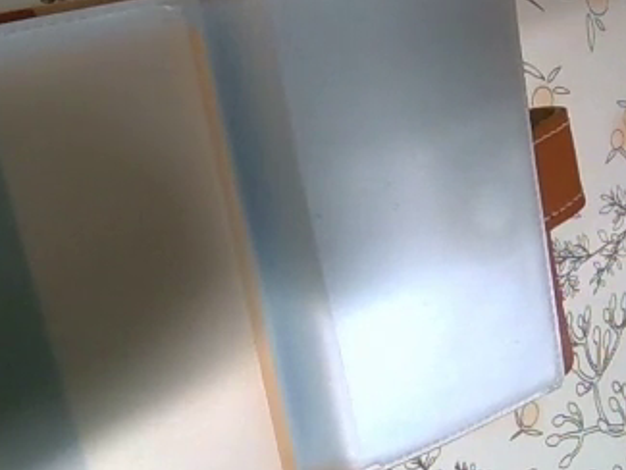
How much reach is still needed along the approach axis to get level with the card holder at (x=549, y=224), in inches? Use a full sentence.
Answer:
Moving straight along its axis, the tool tip reaches the level of the card holder at (x=549, y=224) after 2.9 in.
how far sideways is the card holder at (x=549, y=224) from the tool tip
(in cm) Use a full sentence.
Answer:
The arm's lateral step to align the jaws with the card holder at (x=549, y=224) is 5.7 cm to the right.
